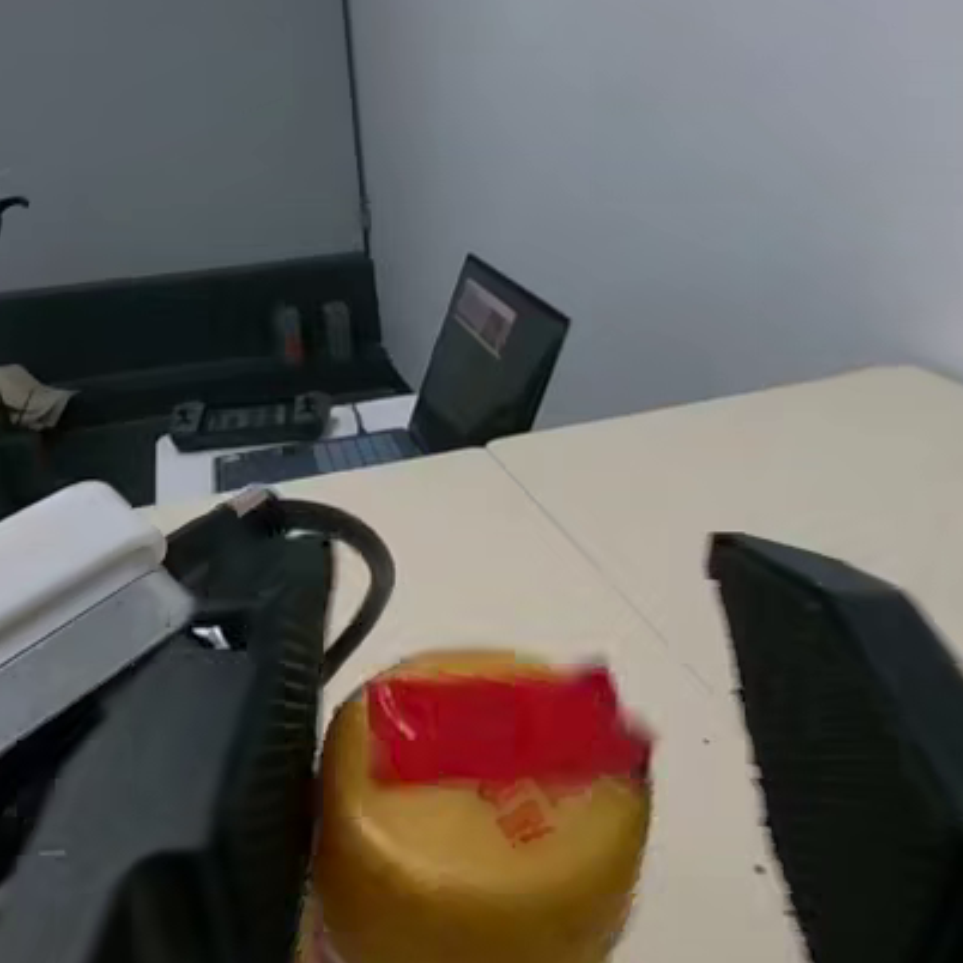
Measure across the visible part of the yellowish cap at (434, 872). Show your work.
Actual span ≈ 2.8 cm
Edge pixels: (320, 837), (619, 931)
Span in pixels = sqrt((619 - 320)^2 + (931 - 837)^2) = 313 px
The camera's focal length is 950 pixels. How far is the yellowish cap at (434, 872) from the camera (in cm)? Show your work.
Depth = focal length * actual span / span in pixels = 950 * 2.8 / 313 = 8.5 cm
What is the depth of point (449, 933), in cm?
7.8
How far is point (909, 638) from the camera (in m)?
0.074
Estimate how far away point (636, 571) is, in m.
0.550
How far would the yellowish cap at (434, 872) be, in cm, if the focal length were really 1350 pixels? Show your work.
Depth = focal length * actual span / span in pixels = 1350 * 2.8 / 313 = 12.1 cm
